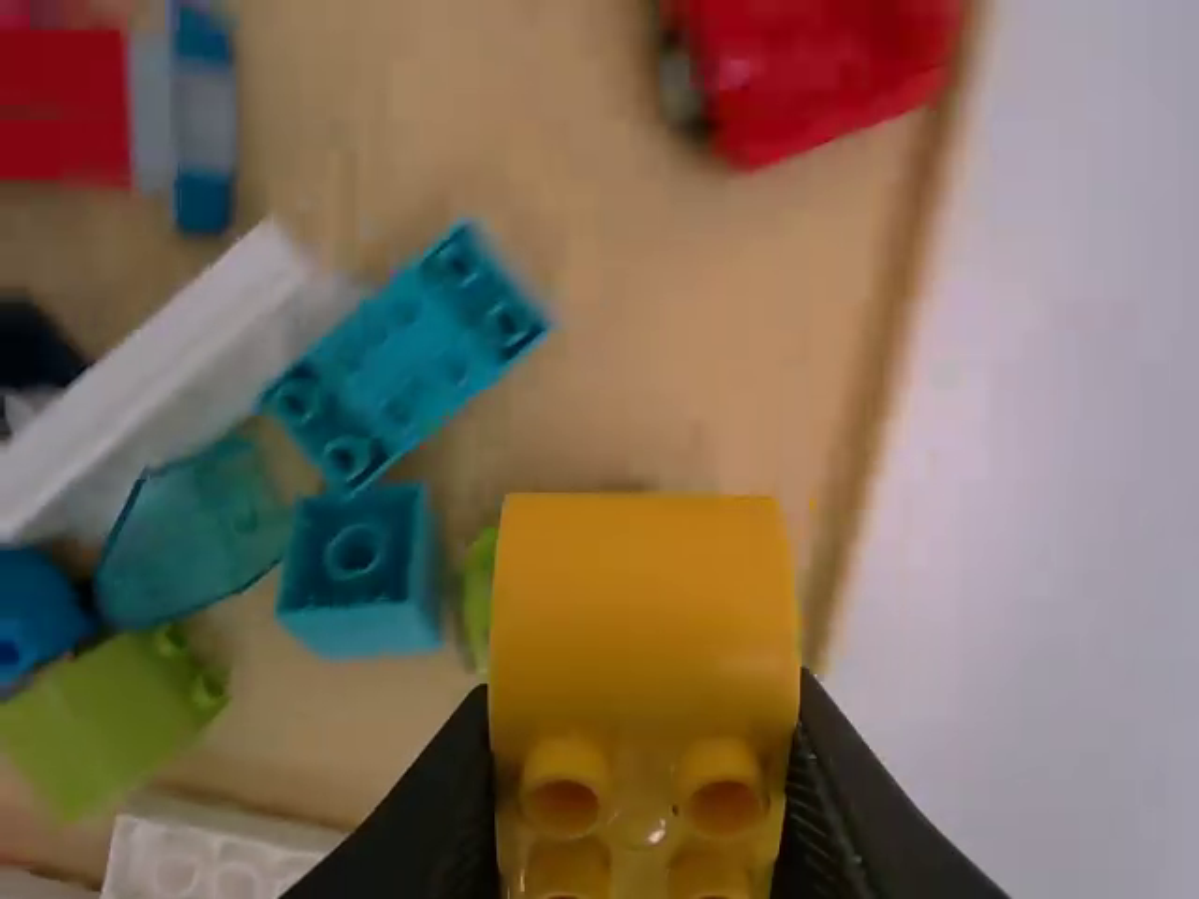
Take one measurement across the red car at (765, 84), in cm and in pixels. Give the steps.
Actual size ≈ 6.5 cm
Edges: (662, 84), (945, 84)
Apparent size = 945 − 662 = 283 px
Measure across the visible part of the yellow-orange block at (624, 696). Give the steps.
Actual size ≈ 3.2 cm
Edges: (491, 696), (797, 696)
Apparent size = 797 − 491 = 306 px
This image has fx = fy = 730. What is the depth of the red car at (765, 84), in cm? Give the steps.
Distance = focal length × actual size ÷ apparent size = 730 × 6.5 ÷ 283 = 16.8 cm
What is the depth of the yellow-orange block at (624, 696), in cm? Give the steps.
Distance = focal length × actual size ÷ apparent size = 730 × 3.2 ÷ 306 = 7.6 cm
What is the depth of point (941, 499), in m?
0.204
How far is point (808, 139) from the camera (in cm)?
16.4
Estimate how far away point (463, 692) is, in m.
0.203
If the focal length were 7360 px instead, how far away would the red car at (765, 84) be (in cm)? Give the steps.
Distance = focal length × actual size ÷ apparent size = 7360 × 6.5 ÷ 283 = 169.0 cm
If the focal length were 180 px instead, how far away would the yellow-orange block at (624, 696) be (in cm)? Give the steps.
Distance = focal length × actual size ÷ apparent size = 180 × 3.2 ÷ 306 = 1.9 cm
